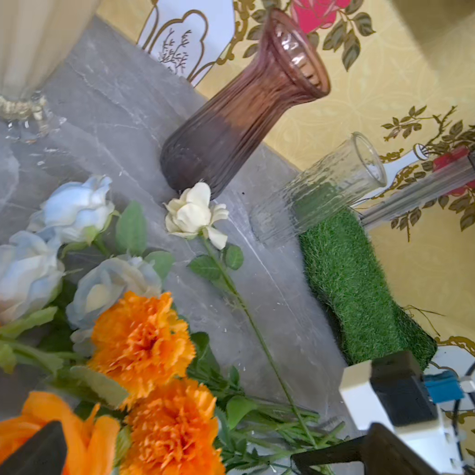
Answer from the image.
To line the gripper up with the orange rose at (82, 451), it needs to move 6 centimetres left.
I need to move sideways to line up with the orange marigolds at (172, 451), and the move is 2 centimetres left.
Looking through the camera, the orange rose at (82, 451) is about 14 centimetres away.
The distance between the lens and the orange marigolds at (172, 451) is 18 centimetres.
